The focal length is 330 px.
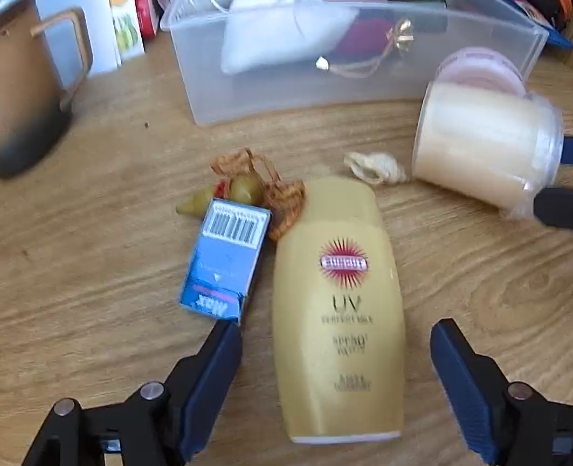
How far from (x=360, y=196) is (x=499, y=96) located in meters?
0.086

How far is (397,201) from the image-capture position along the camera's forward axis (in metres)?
0.161

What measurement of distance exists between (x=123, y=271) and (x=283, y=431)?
101 millimetres

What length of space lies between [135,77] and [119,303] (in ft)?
0.667

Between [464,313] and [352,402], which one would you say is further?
[464,313]

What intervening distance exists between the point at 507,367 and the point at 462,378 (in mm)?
66

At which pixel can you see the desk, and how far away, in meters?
(67, 301), 0.135 meters

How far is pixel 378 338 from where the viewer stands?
0.326 feet

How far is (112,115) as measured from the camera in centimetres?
21.3

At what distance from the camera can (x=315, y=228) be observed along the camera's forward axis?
0.398ft

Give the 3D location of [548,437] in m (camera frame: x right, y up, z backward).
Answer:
(0.050, -0.042, -0.041)

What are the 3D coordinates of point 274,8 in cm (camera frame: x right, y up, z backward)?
(-1.0, 11.0, -13.7)

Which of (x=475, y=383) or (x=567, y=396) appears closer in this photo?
(x=475, y=383)

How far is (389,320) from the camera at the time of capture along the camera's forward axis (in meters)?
0.104

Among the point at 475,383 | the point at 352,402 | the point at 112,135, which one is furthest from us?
the point at 112,135

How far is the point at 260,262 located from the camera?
144 millimetres

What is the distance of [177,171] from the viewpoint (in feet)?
0.580

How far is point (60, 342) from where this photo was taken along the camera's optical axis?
0.406ft
